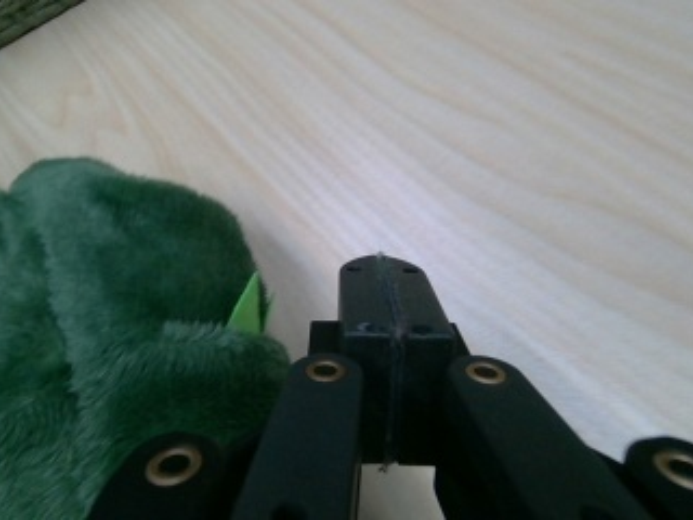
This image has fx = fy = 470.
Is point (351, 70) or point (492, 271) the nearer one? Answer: point (492, 271)
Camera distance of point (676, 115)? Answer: about 7.2 in
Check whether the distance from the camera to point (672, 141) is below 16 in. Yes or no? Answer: yes
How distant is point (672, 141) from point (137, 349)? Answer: about 7.6 in
